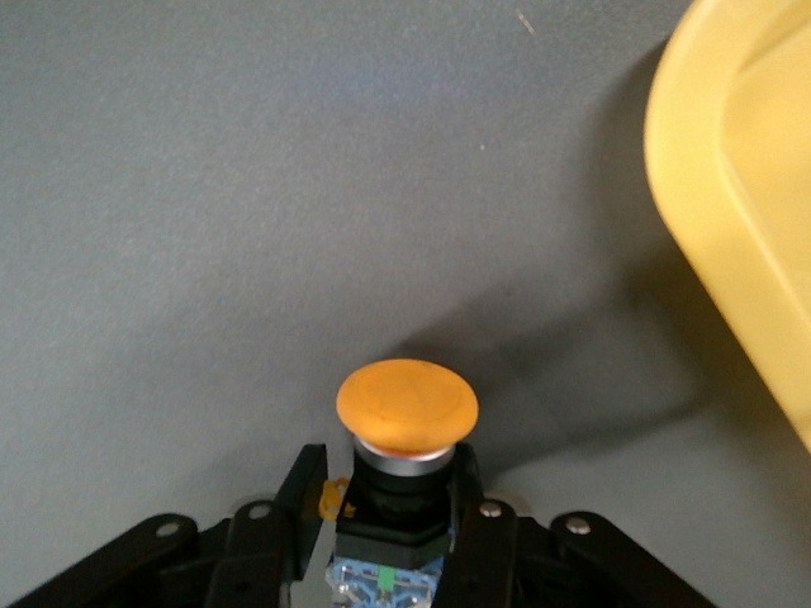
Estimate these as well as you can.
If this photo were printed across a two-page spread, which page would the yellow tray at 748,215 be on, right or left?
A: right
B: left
A
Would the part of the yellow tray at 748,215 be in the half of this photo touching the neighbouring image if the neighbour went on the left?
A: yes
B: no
B
